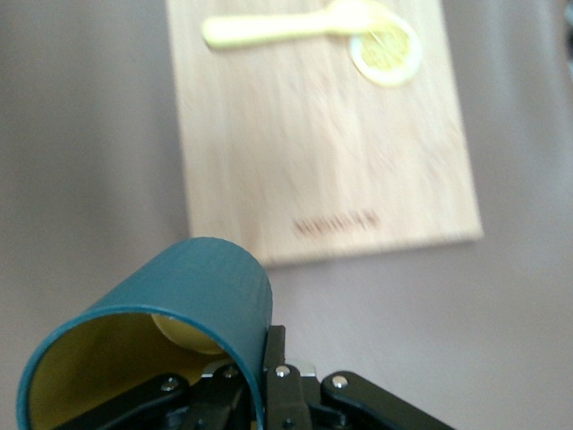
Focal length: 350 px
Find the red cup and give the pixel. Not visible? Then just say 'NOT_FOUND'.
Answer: NOT_FOUND
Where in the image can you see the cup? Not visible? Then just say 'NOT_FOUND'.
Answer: [179, 313]
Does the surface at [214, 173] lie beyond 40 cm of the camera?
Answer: no
